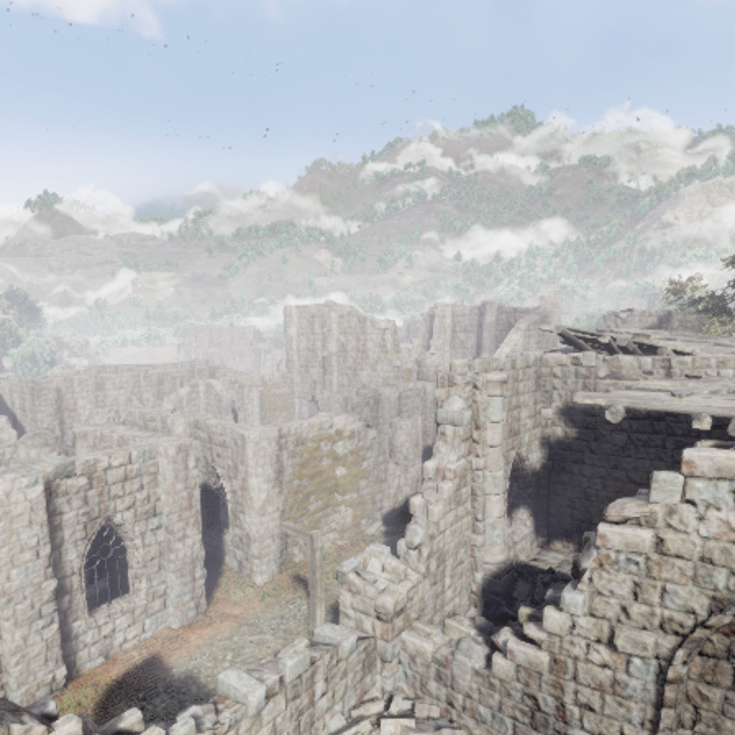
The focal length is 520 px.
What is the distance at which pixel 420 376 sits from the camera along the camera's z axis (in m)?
38.5

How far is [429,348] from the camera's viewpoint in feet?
162

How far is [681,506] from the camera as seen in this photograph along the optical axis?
25.6 feet

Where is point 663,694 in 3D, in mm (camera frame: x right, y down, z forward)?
(4486, 5010, 7886)

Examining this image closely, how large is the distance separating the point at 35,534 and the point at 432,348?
3773 cm

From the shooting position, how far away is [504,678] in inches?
367

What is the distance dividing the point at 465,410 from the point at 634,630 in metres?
6.48

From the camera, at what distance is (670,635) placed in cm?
792

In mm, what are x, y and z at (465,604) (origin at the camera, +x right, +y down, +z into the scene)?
(2664, 6583, 14142)

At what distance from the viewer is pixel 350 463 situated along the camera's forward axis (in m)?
23.6

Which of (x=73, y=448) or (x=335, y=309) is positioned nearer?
(x=73, y=448)

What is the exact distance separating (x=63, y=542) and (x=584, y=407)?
1678cm

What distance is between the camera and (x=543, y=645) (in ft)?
29.4

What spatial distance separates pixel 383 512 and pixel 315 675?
17.5m

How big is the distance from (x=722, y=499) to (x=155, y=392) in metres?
39.9

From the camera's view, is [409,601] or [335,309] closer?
[409,601]

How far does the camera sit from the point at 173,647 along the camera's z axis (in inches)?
617

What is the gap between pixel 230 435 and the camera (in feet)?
68.3

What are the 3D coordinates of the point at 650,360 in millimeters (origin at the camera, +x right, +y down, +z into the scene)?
(8659, -120, 16839)

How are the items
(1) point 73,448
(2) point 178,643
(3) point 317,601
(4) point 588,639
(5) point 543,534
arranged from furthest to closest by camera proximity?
1. (1) point 73,448
2. (5) point 543,534
3. (2) point 178,643
4. (3) point 317,601
5. (4) point 588,639

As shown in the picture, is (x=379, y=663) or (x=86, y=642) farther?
(x=86, y=642)

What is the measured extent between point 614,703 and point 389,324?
112ft

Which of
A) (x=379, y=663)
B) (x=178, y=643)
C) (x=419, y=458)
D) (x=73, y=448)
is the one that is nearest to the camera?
(x=379, y=663)
